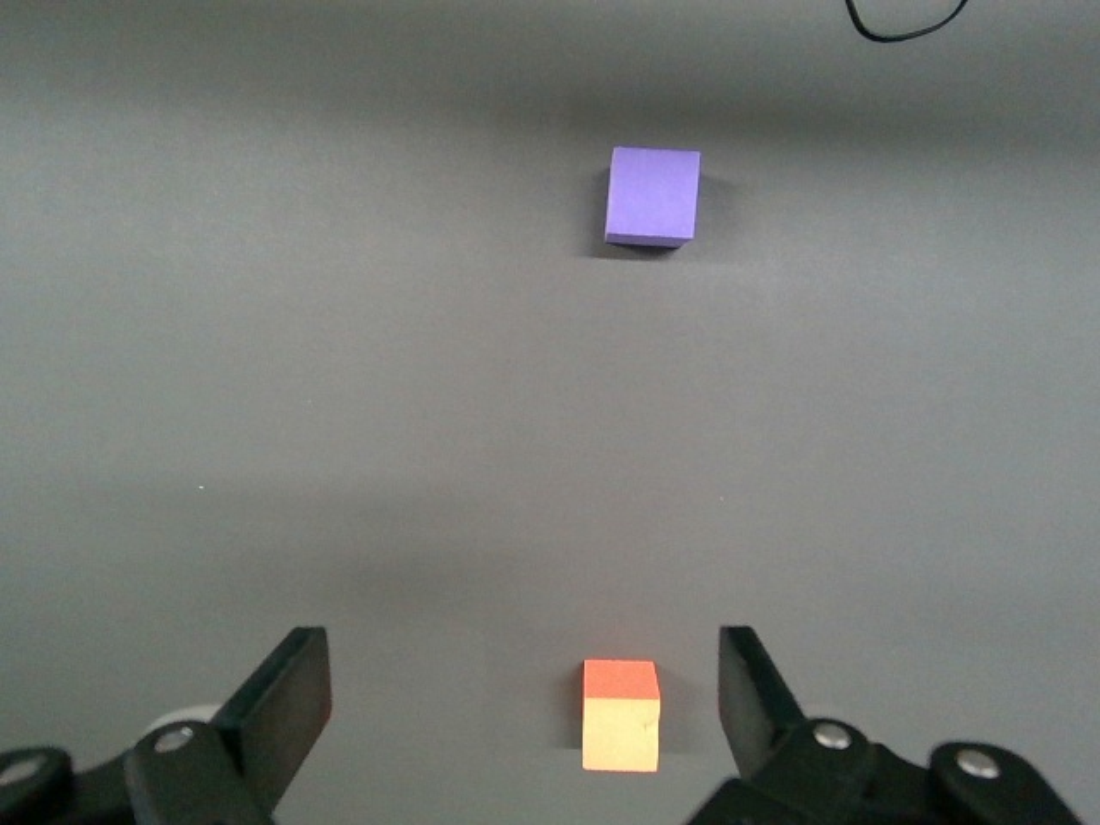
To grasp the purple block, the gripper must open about 6 centimeters.
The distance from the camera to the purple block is 47 centimeters.
